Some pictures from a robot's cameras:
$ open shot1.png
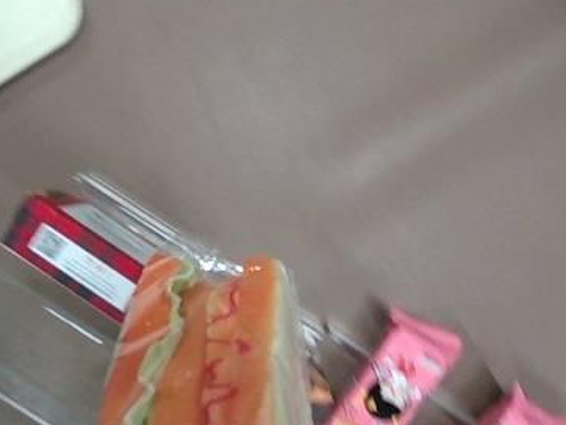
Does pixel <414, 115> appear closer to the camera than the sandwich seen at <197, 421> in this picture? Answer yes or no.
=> no
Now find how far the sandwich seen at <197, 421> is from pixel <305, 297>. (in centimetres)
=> Roughly 38.1cm in a straight line.
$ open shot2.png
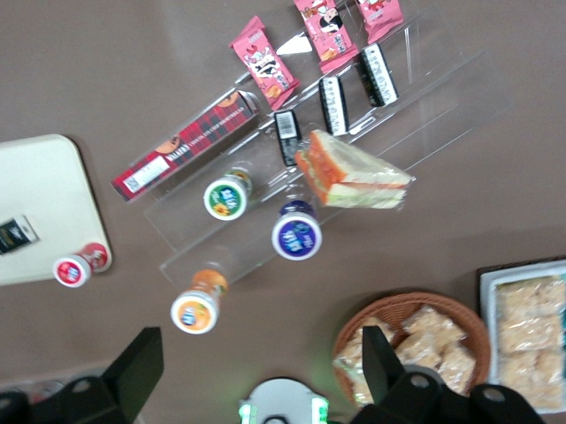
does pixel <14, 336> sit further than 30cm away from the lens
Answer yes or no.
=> yes
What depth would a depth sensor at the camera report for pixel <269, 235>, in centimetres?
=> That's 63.2cm.
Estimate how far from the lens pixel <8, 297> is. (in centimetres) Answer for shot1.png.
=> I'd say 48.2cm.
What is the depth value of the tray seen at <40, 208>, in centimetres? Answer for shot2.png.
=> About 64.1cm.
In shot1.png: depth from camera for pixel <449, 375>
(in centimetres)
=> Pixel <449, 375> sits about 50.9cm away.
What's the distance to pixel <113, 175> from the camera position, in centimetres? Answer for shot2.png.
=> The depth is 61.9cm.
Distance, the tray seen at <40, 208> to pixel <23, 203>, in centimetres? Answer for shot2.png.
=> I'd say 3.3cm.
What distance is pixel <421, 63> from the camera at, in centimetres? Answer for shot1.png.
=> The depth is 50.4cm.
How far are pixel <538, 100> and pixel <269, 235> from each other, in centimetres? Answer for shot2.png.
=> Best guess: 50.2cm.
